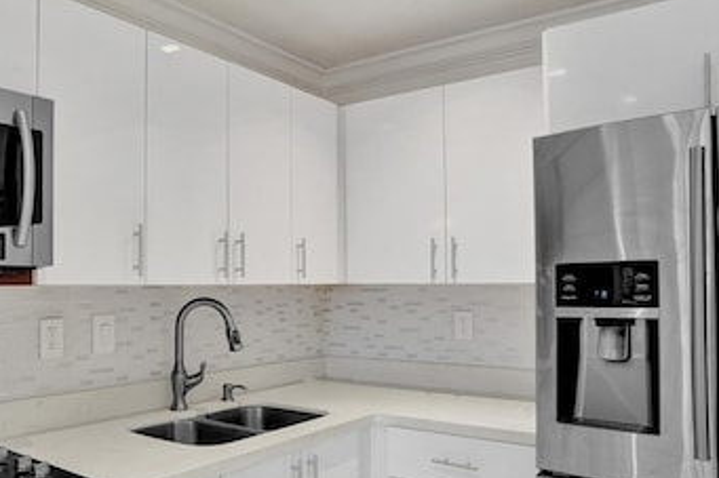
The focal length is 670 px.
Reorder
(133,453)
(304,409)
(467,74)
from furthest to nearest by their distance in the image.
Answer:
(467,74) > (304,409) > (133,453)

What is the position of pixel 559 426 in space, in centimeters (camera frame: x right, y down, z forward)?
(52, 51, 188)

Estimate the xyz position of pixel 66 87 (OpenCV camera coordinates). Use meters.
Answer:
(-0.77, -0.40, 1.69)

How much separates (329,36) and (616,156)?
4.86 feet

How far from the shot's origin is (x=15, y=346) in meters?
1.88

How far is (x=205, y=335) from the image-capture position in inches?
103

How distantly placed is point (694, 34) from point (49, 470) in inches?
79.4

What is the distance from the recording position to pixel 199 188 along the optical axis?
213 centimetres

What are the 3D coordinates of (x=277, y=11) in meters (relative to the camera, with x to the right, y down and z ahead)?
(-0.33, -0.88, 2.62)

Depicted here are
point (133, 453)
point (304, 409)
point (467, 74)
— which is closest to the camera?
point (133, 453)

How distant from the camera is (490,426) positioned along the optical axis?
2.25 meters

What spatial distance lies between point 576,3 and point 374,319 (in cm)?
153

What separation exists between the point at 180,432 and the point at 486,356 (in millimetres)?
1331

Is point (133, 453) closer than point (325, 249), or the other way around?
point (133, 453)

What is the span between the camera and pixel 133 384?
2.25m

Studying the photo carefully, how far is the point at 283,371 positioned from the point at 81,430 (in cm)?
119

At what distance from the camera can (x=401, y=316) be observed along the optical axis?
312 cm

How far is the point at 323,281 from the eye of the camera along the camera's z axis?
2.76m

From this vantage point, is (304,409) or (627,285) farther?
(304,409)

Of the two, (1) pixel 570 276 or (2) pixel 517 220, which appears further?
(2) pixel 517 220

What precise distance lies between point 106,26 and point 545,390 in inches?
61.9

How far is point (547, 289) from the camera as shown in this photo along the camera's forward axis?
6.30 feet

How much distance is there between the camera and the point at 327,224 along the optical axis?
9.25 feet
